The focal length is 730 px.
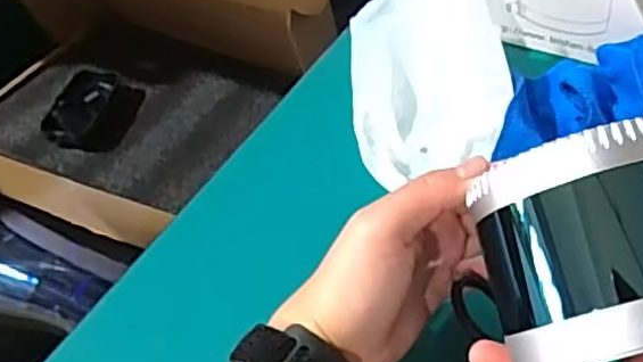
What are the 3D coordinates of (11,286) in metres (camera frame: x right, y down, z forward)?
(-0.375, 0.131, 0.971)

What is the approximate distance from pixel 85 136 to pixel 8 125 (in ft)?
0.31

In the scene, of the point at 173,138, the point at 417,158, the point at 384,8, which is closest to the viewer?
the point at 417,158

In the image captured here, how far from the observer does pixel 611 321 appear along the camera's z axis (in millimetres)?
252

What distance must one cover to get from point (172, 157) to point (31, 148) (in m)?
0.15

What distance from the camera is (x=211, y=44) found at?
3.255 feet

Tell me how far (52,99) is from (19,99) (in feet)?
0.19

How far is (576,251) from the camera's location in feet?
0.90

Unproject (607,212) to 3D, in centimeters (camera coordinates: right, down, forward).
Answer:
(11.3, 1.2, 27.3)

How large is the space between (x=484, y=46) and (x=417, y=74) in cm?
4.9

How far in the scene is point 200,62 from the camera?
1061mm

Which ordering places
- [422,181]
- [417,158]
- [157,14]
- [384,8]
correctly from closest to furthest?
[422,181]
[417,158]
[384,8]
[157,14]

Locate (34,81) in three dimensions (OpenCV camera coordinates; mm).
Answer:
(-343, -121, 963)

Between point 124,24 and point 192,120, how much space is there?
0.671ft

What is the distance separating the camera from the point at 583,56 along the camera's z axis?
0.53m

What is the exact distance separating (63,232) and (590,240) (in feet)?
2.48

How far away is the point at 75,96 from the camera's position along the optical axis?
0.89 m

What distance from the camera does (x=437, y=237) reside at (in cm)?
34.5

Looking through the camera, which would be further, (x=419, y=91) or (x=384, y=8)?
(x=384, y=8)

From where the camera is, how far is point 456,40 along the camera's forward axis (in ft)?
1.58

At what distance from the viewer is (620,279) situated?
0.27 m

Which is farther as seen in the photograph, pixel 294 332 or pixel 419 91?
pixel 419 91

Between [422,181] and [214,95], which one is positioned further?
[214,95]
